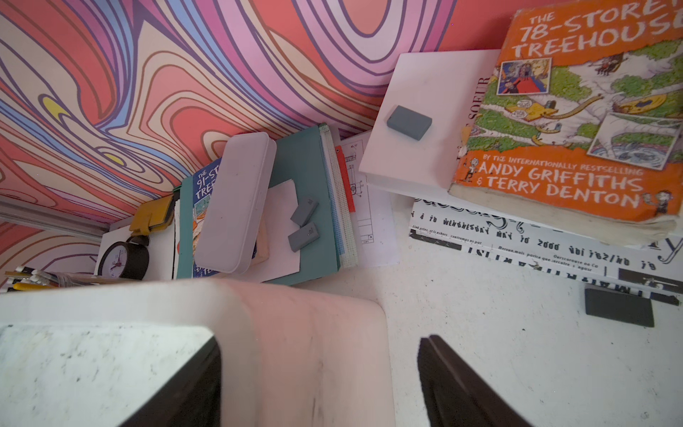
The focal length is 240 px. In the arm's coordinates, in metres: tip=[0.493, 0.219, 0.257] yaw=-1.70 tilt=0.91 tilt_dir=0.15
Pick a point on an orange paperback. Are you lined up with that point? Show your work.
Orange paperback: pixel (575, 141)
Spot straight below the gripper: (394, 330)
Error right in the image ≈ 0.165 m
Error up in the image ≈ 0.133 m
Image right, in the arm's axes = (cos(yaw), sin(yaw)) = (cos(-1.70), sin(-1.70)) = (-0.129, -0.992)
Image up, in the arm's axes = (-sin(yaw), cos(yaw)) = (0.992, -0.129)
Move = error right * image right + error up * image up = 0.165 * (-0.129, -0.992) + 0.133 * (0.992, -0.129) = (0.111, -0.181) m
Target = tip + move = (0.493, 0.219) + (0.111, -0.181) = (0.604, 0.038) m
Distance to move = sqrt(0.111^2 + (-0.181)^2) = 0.212 m
Lined up (within 0.02 m)? 0.212 >= 0.02, so no
